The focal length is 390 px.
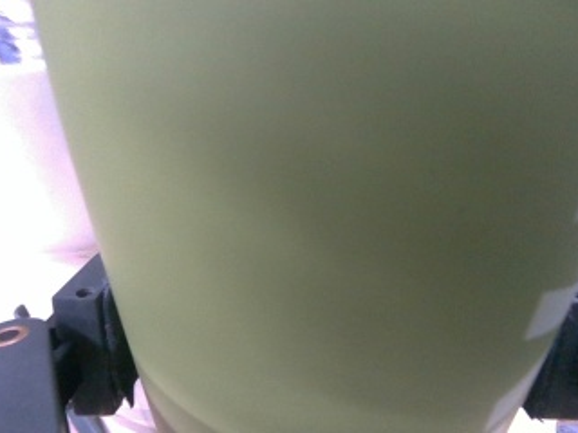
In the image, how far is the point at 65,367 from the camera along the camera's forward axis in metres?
0.066

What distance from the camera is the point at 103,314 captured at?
0.227 feet

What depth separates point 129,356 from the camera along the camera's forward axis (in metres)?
0.074

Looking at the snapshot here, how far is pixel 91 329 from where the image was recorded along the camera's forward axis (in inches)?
2.67

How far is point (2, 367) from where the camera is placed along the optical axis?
0.056 m

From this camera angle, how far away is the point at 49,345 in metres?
0.062

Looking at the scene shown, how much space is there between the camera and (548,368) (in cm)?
7.3

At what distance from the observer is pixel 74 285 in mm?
71

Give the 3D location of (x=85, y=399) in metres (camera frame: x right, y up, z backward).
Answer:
(-0.038, -0.035, -0.072)

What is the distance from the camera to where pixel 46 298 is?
349 mm
